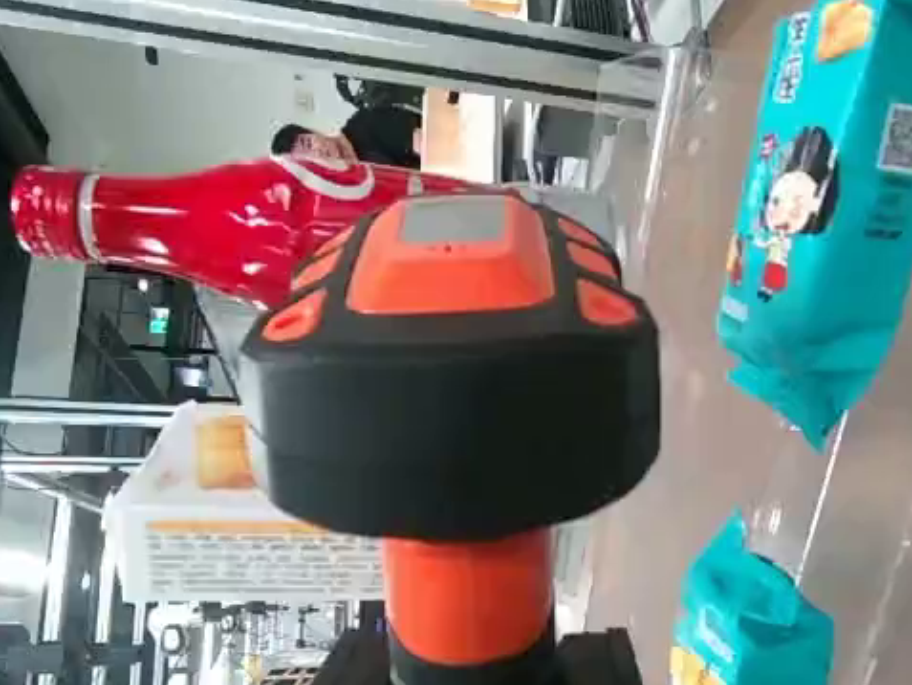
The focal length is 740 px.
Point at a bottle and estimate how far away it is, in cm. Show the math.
Location: (232, 228)
Edges: (240, 163), (246, 297)
Size in the image = sqrt((246 - 240)**2 + (297 - 163)**2) = 134 px
Physical size ~ 4.1 cm
Depth = focal length * physical size / size in the image = 740 * 4.1 / 134 = 22.6 cm
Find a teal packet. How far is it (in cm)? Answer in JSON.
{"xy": [868, 71], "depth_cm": 17.0}
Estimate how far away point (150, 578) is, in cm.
23.7
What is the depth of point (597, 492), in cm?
8.9
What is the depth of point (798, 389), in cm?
20.3
